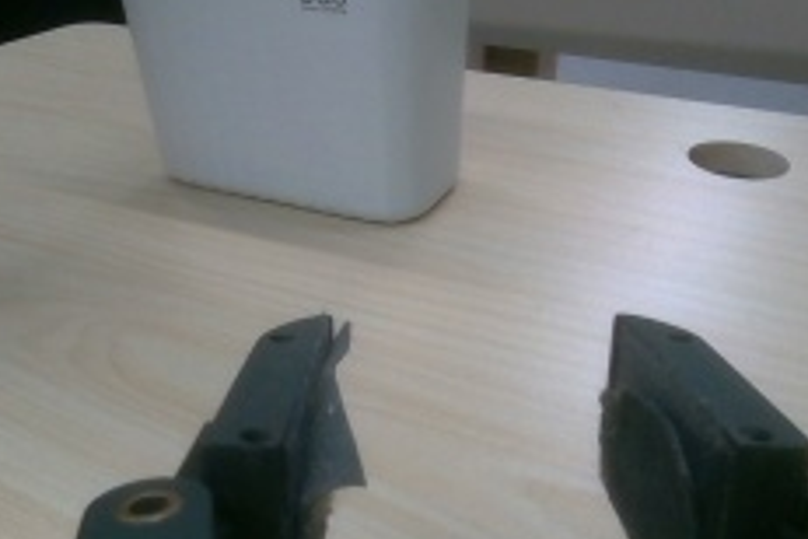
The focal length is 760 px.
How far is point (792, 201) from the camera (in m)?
0.348
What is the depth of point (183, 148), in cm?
35.7
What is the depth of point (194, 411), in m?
0.237
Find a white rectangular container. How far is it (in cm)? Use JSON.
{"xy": [295, 8], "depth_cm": 28.8}
